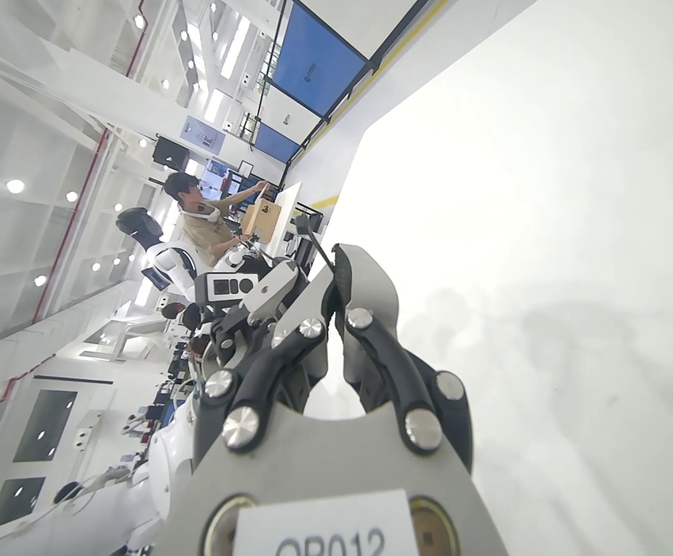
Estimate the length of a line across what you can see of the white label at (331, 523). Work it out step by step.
Physical size ≈ 3.3 cm
Endpoints: (237, 523), (411, 523)
Apparent size = 411 − 237 = 174 px
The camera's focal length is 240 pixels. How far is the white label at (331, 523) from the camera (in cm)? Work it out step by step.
Distance from the camera = focal length × physical size / apparent size = 240 × 3.3 / 174 = 4.6 cm
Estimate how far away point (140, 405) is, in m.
4.202
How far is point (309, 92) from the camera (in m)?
3.208
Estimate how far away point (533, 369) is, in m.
0.175
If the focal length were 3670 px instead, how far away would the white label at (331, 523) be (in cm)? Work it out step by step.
Distance from the camera = focal length × physical size / apparent size = 3670 × 3.3 / 174 = 69.6 cm
